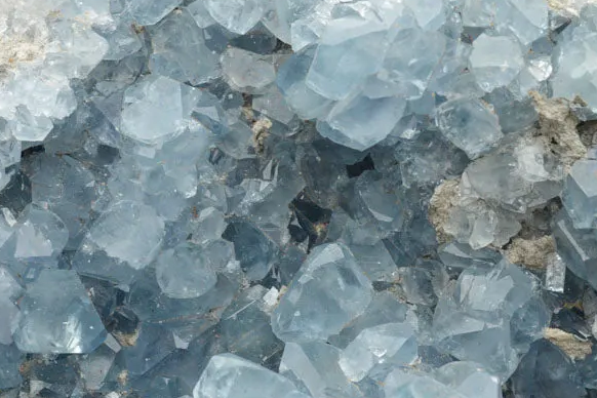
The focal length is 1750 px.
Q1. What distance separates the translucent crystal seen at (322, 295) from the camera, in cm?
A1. Roughly 23.3 cm.

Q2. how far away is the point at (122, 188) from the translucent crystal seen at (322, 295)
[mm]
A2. I'd say 30 mm.

